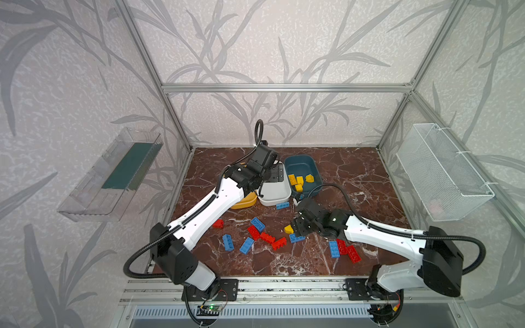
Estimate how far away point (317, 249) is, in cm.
85.0
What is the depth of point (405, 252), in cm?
45.9
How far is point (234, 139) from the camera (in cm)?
123.3
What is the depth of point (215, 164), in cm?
115.3
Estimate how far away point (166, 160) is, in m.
1.049
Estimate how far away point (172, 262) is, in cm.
40.8
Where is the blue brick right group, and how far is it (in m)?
(334, 248), 0.839 m
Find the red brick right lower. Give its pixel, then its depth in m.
(354, 256), 0.813 m
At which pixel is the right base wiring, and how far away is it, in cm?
(387, 312), 71.7 cm
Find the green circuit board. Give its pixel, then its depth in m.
(213, 310), 0.712 m
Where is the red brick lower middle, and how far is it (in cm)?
(279, 244), 83.9 cm
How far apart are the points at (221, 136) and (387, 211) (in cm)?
98.2
